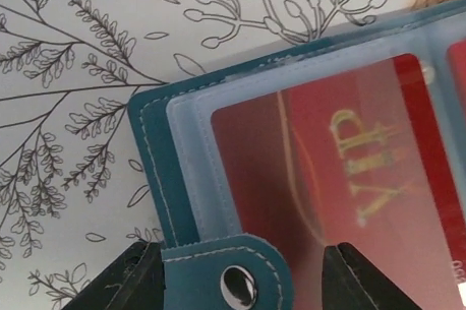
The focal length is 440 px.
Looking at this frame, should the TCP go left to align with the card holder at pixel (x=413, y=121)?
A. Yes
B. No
B
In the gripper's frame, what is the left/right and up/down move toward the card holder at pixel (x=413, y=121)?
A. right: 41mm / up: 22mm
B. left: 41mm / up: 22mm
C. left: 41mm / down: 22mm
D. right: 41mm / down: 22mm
A
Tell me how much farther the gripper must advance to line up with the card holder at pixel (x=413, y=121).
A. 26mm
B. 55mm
A
